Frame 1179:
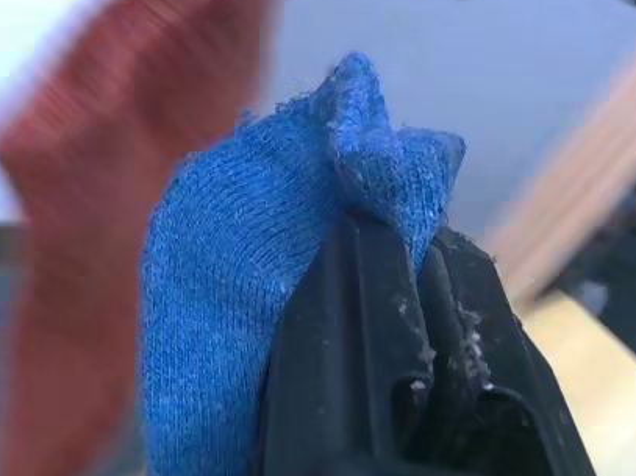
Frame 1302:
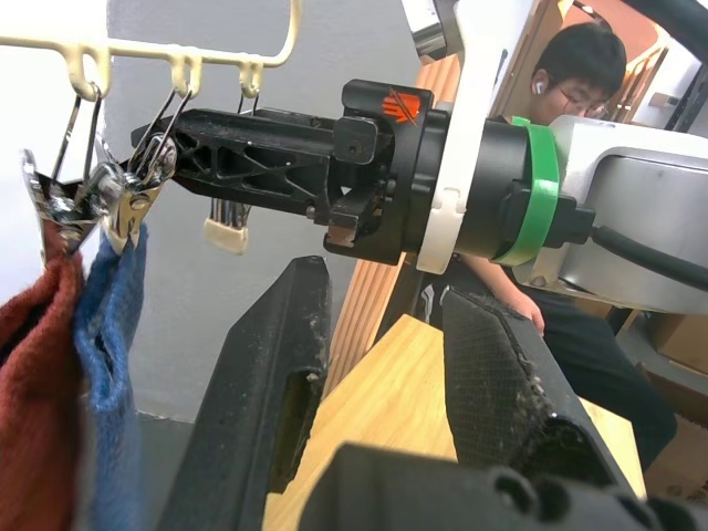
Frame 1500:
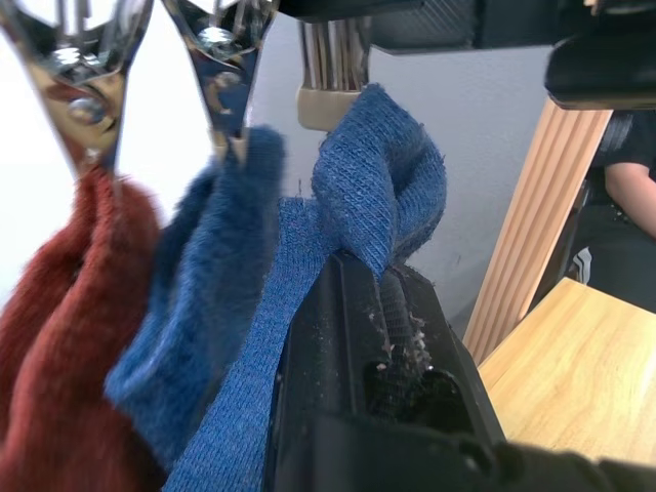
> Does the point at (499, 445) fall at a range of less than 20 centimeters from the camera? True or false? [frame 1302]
True.
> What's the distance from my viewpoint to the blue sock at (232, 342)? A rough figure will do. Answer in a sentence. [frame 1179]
The blue sock at (232, 342) sits about 9 centimeters away.
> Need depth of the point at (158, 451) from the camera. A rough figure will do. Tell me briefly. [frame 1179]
Close to 8 centimeters.
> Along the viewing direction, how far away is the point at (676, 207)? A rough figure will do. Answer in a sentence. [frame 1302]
The camera is 12 centimeters from the point at (676, 207).
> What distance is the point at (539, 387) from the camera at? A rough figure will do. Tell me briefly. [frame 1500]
Depth: 28 centimeters.
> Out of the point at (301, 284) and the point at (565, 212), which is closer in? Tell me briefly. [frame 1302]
The point at (301, 284), it seems.
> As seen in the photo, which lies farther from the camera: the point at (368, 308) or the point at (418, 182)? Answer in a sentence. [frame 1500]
That's the point at (418, 182).
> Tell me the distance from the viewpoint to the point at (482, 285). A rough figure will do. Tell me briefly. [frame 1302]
94 centimeters.
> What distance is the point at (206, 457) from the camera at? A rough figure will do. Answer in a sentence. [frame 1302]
The camera is 5 centimeters from the point at (206, 457).
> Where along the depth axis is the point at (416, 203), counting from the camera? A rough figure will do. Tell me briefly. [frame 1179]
Somewhere near 9 centimeters.
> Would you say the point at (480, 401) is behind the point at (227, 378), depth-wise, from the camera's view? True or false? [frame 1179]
False.
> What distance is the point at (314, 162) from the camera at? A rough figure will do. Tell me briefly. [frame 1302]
Roughly 13 centimeters from the viewpoint.
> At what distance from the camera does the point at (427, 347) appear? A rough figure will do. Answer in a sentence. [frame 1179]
It's about 6 centimeters away.
